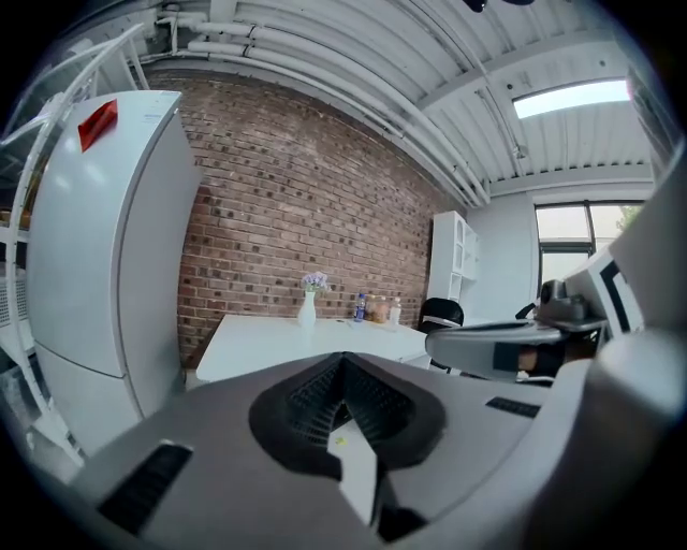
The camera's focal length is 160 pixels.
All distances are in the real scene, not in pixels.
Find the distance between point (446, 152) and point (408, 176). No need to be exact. 0.6 metres
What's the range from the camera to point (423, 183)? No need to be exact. 1.7 metres
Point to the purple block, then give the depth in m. not in view
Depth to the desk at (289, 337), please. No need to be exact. 0.7 metres
